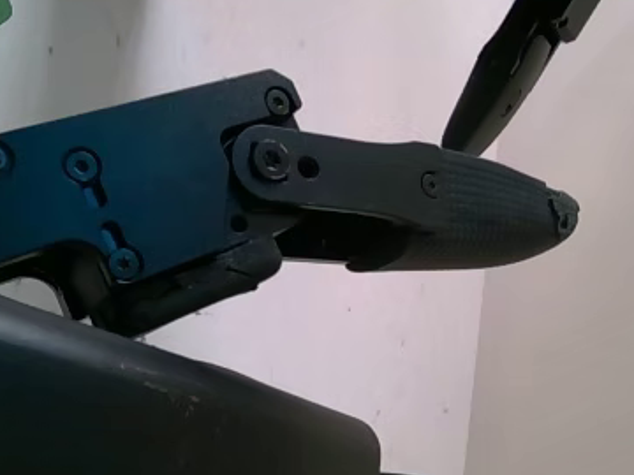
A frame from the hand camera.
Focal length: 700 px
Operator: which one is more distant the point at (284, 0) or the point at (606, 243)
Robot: point at (606, 243)
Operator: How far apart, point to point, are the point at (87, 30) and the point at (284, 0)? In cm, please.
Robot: 13.6
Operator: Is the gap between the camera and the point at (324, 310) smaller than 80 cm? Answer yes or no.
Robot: Yes
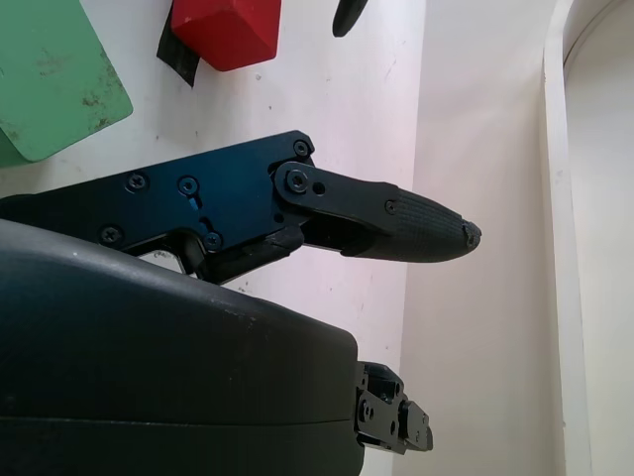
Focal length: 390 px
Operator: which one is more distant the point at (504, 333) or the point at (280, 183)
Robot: point at (504, 333)
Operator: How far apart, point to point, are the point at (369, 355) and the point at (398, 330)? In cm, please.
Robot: 13.4
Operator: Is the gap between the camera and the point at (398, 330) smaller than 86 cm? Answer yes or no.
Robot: Yes
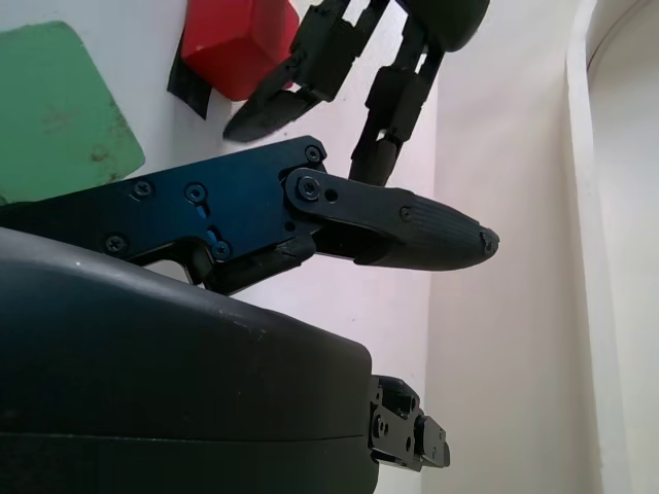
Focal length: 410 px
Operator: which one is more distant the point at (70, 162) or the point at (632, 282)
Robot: point at (632, 282)
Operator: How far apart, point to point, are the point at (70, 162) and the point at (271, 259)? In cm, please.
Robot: 7.6
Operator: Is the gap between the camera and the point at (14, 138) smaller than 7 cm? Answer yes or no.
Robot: No
